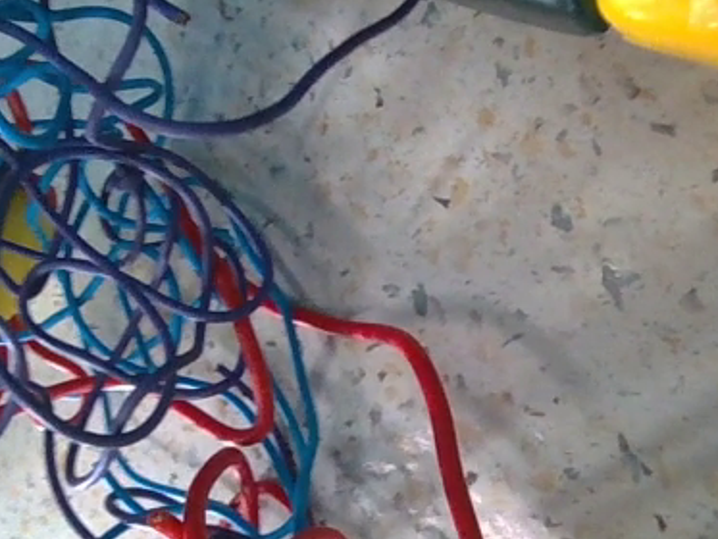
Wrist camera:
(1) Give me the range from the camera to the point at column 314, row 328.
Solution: In this image, the depth of the point at column 314, row 328 is roughly 13.5 centimeters.
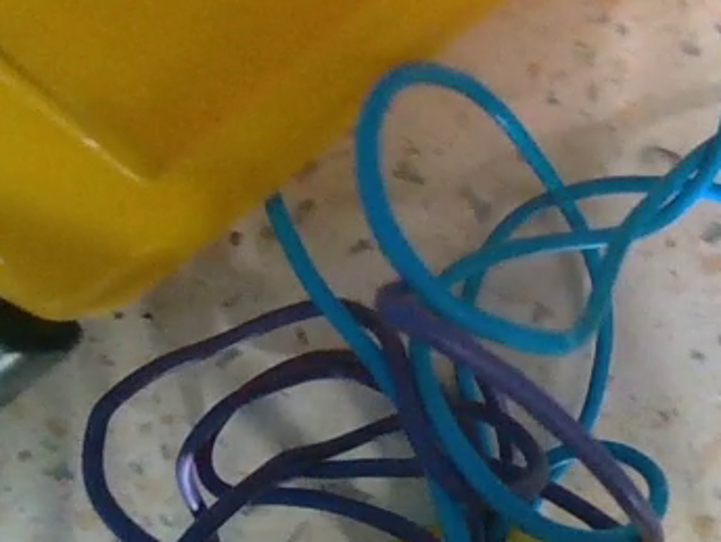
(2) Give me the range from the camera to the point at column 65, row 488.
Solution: In this image, the depth of the point at column 65, row 488 is roughly 10.5 centimeters.
